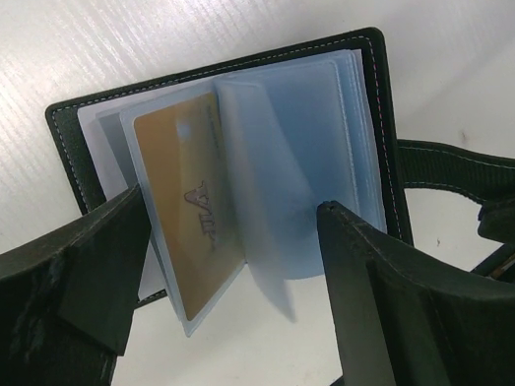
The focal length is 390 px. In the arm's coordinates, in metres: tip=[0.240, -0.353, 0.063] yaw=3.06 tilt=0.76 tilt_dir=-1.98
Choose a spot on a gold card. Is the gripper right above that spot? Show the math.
Gold card: at (179, 137)
Where the gripper would land: (223, 197)
Gap right in the image ~ -0.019 m
Gap up in the image ~ 0.028 m
Image right, in the arm's axes = (cos(yaw), sin(yaw)) = (cos(3.06), sin(3.06)) = (-0.997, 0.082)
Image up, in the arm's axes = (-sin(yaw), cos(yaw)) = (-0.082, -0.997)
Move = gap right * image right + gap up * image up = -0.019 * (-0.997, 0.082) + 0.028 * (-0.082, -0.997) = (0.017, -0.029) m
Goal = tip + move = (0.240, -0.353) + (0.017, -0.029) = (0.257, -0.382) m
Length of the move = sqrt(0.017**2 + (-0.029)**2) = 0.034 m
Lined up (within 0.02 m)? 0.034 >= 0.02, so no
